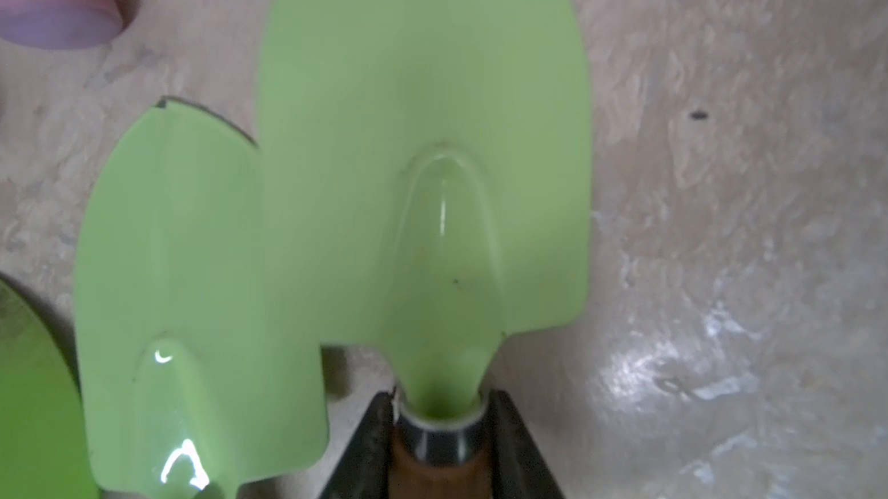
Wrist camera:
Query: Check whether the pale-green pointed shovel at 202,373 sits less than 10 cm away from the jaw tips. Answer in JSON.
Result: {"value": true}
